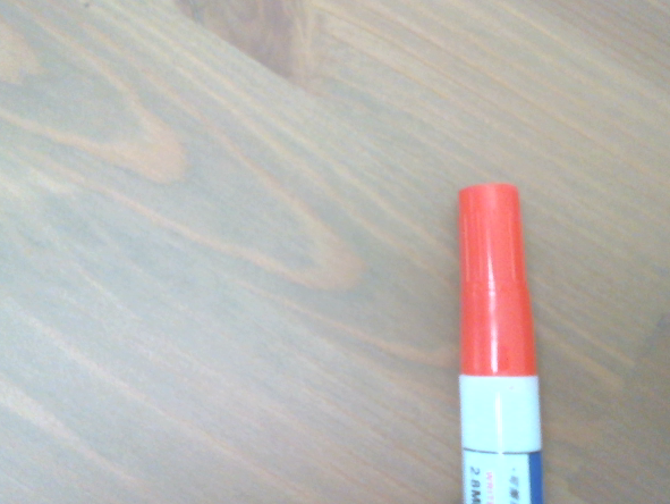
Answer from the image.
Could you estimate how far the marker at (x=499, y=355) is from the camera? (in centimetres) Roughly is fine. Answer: 14
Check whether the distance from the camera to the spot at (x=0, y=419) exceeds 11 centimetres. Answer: Yes
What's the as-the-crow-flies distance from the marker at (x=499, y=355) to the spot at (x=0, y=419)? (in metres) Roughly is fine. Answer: 0.10
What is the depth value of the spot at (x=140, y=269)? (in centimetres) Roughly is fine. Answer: 15
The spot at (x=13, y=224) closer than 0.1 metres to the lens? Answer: No
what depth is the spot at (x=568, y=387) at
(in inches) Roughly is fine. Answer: 6
